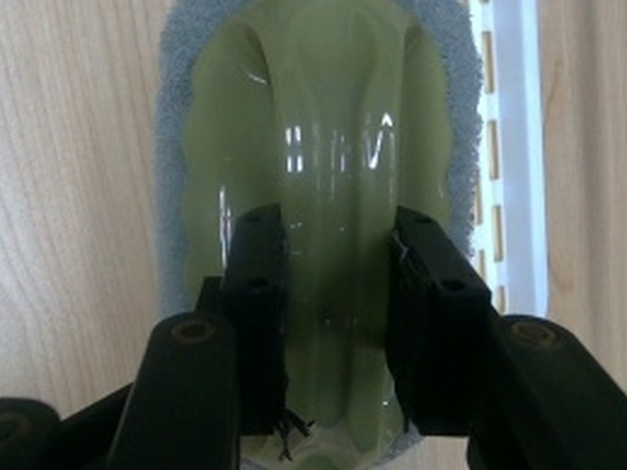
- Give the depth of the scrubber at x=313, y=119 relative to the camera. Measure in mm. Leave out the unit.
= 91
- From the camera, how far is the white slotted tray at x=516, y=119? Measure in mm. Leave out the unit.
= 196
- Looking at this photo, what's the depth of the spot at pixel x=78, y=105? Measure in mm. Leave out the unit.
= 157
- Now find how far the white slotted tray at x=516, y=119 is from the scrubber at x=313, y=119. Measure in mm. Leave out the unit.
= 131
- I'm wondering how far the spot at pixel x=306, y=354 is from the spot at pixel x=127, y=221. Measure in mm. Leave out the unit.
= 97
